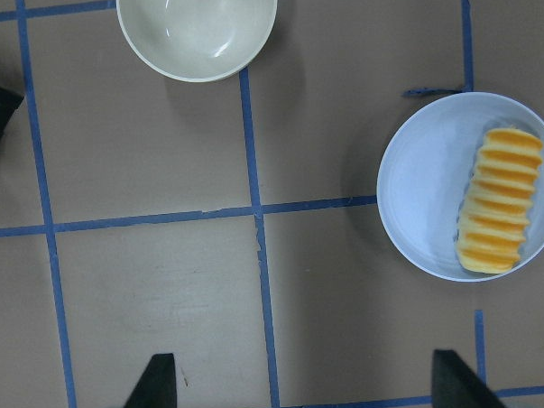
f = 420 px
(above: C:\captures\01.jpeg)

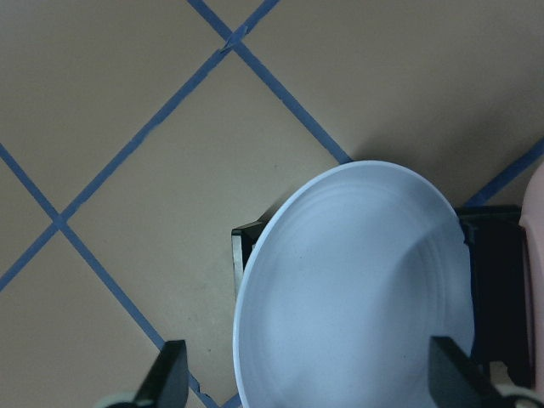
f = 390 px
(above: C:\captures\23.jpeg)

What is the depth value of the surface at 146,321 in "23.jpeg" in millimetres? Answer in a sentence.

The depth at the surface at 146,321 in "23.jpeg" is 367 millimetres.

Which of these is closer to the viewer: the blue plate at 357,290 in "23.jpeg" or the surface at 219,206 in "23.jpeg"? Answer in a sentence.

The nearer to the camera, of the blue plate at 357,290 in "23.jpeg" and the surface at 219,206 in "23.jpeg", is the blue plate at 357,290 in "23.jpeg".

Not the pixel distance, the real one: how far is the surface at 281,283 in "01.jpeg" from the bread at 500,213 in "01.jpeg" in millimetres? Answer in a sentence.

The 3D distance between the surface at 281,283 in "01.jpeg" and the bread at 500,213 in "01.jpeg" comes to 247 millimetres.

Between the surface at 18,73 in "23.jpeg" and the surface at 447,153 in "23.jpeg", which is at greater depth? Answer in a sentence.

Of the surface at 18,73 in "23.jpeg" and the surface at 447,153 in "23.jpeg", the more distant from the viewpoint is the surface at 18,73 in "23.jpeg".

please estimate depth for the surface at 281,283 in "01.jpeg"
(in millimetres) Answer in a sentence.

The photo places the surface at 281,283 in "01.jpeg" at a depth of 481 millimetres.

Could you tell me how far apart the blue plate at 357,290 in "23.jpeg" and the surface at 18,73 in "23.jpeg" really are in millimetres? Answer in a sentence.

distance from the blue plate at 357,290 in "23.jpeg" to the surface at 18,73 in "23.jpeg" is roughly 376 millimetres

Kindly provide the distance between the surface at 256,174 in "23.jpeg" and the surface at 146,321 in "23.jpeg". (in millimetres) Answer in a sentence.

From the surface at 256,174 in "23.jpeg" to the surface at 146,321 in "23.jpeg" it is 173 millimetres.

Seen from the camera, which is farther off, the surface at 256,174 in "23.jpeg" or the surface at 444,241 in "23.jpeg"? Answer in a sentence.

Between the surface at 256,174 in "23.jpeg" and the surface at 444,241 in "23.jpeg", the object deeper in the scene is the surface at 256,174 in "23.jpeg".

